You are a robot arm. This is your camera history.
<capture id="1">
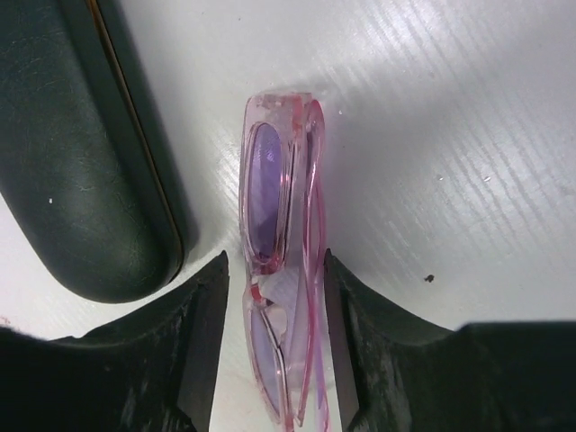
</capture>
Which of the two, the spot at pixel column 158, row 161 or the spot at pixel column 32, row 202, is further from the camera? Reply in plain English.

The spot at pixel column 158, row 161 is deeper.

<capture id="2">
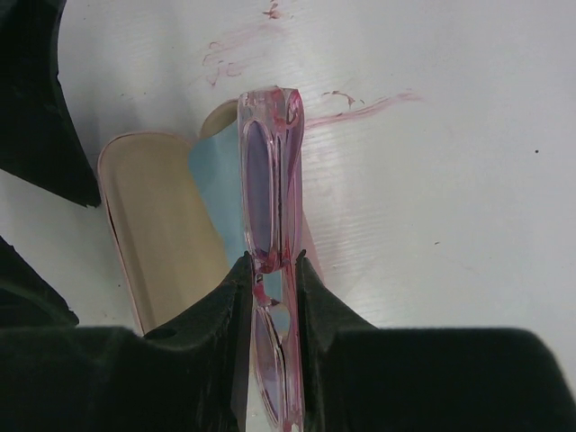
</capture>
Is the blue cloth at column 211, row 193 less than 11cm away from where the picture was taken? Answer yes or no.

No

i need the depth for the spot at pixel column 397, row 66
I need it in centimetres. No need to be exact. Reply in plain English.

About 23cm from the camera.

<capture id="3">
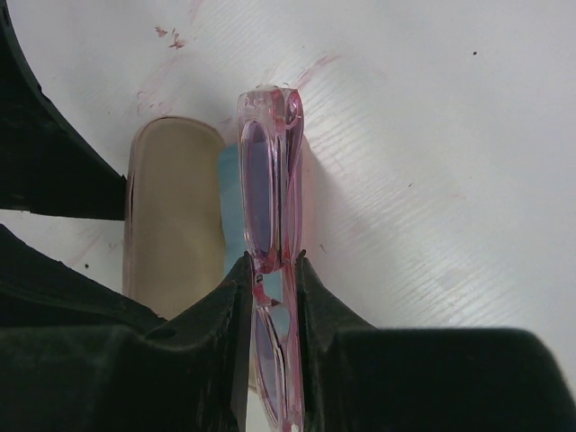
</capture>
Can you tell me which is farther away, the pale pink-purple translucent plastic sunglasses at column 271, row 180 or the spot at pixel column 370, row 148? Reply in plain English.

It's the spot at pixel column 370, row 148.

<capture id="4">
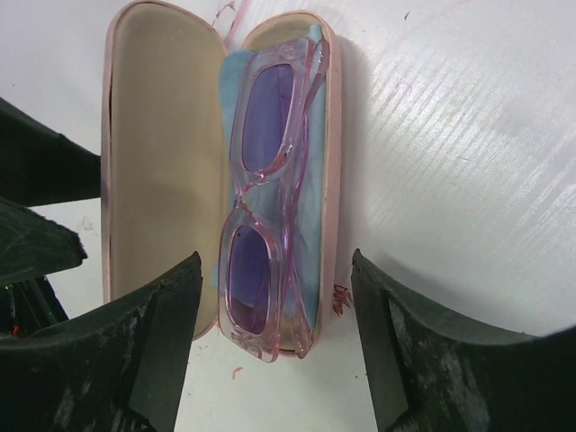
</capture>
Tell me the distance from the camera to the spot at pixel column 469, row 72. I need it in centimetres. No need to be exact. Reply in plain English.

I'd estimate 14cm.

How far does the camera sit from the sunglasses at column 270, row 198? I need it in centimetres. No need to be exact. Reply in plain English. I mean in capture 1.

It's roughly 13cm from the lens.

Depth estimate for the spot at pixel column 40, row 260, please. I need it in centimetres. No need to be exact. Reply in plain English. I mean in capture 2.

The camera is 24cm from the spot at pixel column 40, row 260.

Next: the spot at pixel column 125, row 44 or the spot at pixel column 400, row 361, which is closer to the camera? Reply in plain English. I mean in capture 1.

Should be the spot at pixel column 400, row 361.

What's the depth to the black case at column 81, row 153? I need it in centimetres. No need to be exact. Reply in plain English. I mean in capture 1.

12cm from the camera.

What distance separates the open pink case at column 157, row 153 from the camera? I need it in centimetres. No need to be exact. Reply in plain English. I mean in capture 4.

Its depth is about 17cm.

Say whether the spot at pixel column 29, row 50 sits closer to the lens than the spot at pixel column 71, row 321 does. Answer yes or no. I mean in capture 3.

No

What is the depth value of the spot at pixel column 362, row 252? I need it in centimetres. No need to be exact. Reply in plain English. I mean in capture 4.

Around 17cm.

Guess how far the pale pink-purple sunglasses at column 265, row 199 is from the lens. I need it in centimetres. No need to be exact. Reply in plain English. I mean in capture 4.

About 16cm.

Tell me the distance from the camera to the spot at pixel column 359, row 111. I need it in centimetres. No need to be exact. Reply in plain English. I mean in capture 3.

22cm, roughly.

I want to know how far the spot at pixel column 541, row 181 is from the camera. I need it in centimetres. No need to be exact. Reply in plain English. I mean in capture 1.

Approximately 12cm.

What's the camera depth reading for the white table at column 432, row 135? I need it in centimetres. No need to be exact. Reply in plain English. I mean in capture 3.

21cm or so.

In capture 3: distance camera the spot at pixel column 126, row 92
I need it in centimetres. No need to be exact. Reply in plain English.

25cm or so.

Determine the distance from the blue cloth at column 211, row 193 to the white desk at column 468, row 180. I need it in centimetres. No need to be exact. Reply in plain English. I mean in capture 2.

About 16cm.

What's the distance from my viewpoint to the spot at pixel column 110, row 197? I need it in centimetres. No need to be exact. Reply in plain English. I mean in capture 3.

Roughly 20cm from the viewpoint.

